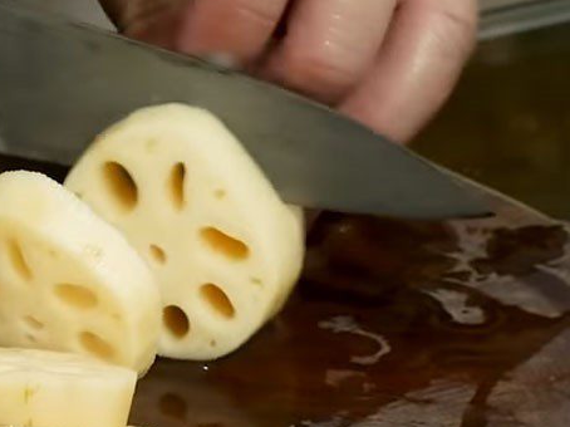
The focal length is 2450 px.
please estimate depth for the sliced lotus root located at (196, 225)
Approx. 571 mm
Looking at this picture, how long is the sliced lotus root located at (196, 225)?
Approx. 58 mm
